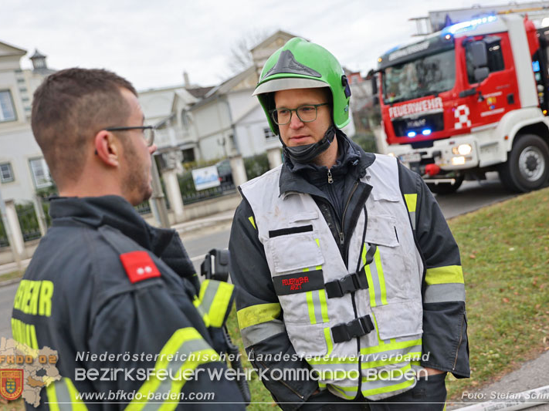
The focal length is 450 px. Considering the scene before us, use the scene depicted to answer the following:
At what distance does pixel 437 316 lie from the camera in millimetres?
1853

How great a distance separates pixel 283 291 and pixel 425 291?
0.62 meters

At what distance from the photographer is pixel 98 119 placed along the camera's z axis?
127 centimetres

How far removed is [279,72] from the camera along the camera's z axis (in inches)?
79.7

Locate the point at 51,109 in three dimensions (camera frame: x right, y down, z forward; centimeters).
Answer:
(-61, -26, 125)

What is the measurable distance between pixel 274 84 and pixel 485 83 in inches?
310

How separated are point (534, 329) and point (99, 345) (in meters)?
3.77

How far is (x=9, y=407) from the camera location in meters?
3.68

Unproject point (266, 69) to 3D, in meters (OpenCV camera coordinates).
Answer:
(-0.04, -0.64, 2.14)

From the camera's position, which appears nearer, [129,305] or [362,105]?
[129,305]

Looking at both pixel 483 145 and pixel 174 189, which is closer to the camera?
pixel 483 145

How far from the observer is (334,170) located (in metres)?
1.97

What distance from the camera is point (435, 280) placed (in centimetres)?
190

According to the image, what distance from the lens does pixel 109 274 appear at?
110 cm

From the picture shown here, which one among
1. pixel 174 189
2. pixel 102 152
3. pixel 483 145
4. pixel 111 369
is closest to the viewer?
pixel 111 369

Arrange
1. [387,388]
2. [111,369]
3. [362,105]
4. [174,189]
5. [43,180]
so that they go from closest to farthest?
[111,369] < [387,388] < [174,189] < [43,180] < [362,105]

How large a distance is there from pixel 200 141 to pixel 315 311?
3588cm

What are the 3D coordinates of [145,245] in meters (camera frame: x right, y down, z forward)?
(-0.37, 0.12, 1.32)

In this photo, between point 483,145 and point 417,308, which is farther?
point 483,145

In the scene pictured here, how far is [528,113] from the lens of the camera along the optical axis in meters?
8.86

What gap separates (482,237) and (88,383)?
616 cm

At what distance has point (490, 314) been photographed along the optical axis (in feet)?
13.4

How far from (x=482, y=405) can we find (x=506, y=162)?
288 inches
